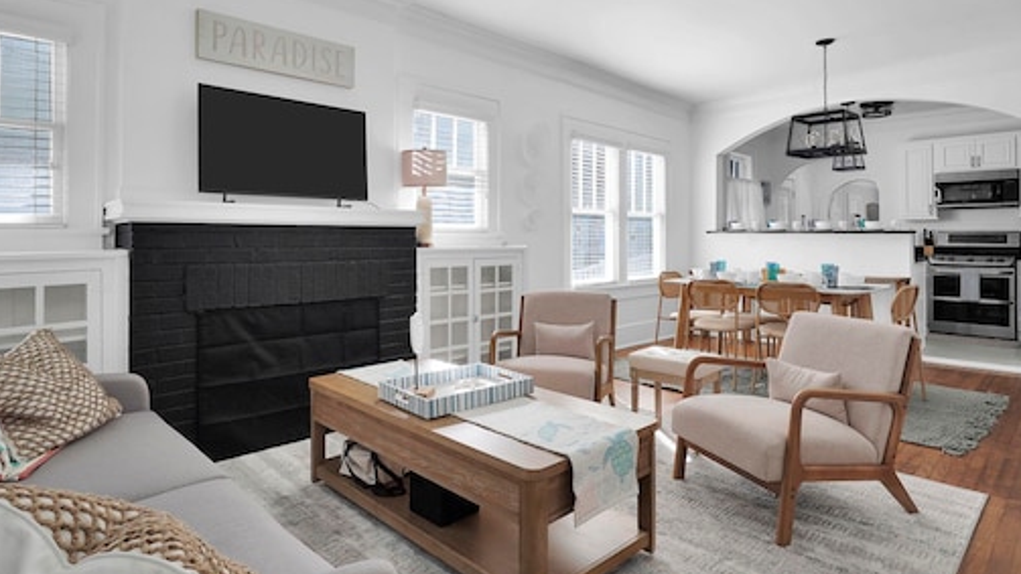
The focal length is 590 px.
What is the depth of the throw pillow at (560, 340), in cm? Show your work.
Endpoints: (534, 340), (594, 340)
Actual size ≈ 38.2 cm
Size in pixels = 594 - 534 = 60 px
Distance = focal length · actual size / size in pixels = 590 · 38.2 / 60 = 375.6 cm
